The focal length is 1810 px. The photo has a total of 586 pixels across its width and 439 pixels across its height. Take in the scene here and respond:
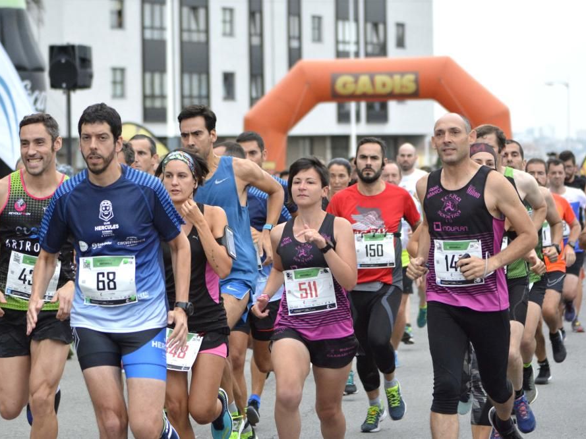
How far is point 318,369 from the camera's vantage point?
10824 millimetres

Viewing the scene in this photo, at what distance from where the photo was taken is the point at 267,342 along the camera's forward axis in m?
14.3

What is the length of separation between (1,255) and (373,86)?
105 ft

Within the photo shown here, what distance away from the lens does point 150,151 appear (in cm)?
1534

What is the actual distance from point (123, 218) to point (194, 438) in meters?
1.98

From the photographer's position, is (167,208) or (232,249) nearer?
(167,208)

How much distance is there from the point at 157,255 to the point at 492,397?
2607mm

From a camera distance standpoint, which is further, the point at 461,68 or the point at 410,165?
the point at 461,68

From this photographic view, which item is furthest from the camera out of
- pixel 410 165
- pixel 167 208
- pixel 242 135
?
pixel 410 165

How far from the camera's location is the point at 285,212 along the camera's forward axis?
14.9m

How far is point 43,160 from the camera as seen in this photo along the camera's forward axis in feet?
34.8

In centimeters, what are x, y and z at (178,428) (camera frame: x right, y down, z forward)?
(-66, 120, 1044)

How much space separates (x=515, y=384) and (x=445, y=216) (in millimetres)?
2188

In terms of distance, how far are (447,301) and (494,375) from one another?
57 centimetres

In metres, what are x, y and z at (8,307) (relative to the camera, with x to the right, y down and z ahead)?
(-1.75, 0.54, 11.16)

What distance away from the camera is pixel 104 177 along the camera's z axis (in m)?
9.27

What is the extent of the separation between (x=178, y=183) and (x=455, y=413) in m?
2.15

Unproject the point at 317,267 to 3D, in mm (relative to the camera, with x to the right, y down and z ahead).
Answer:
(148, 292, 11016)

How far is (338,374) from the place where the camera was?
35.4 ft

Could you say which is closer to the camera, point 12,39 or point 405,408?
point 405,408

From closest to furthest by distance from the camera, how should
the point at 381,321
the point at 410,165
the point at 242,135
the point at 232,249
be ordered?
the point at 232,249 < the point at 381,321 < the point at 242,135 < the point at 410,165

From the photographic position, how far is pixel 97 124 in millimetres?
9159

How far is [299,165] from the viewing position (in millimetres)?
11313
